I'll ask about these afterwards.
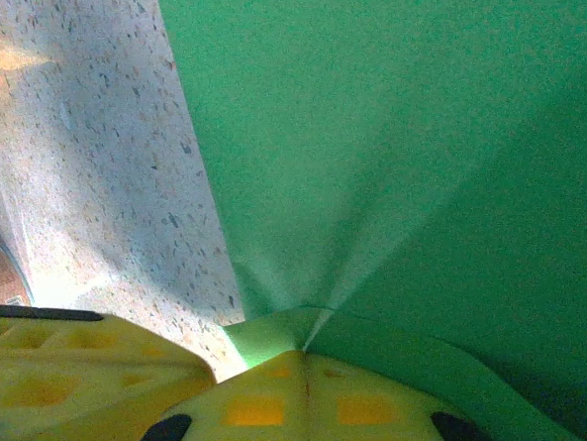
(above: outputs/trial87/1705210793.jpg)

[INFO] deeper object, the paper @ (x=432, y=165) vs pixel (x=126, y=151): pixel (x=126, y=151)
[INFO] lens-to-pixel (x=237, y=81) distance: 76 millimeters
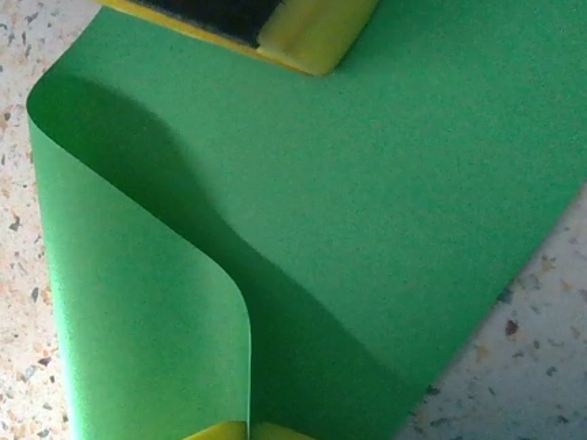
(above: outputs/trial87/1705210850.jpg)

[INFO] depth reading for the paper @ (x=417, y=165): 93 millimeters
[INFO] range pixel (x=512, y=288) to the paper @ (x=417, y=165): 25 millimeters
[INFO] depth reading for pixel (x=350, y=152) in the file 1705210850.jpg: 96 millimeters
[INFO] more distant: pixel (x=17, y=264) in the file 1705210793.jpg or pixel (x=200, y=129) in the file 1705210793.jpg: pixel (x=17, y=264) in the file 1705210793.jpg
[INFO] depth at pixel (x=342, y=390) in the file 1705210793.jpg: 70 millimeters
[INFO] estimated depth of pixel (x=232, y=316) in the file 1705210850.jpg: 99 millimeters
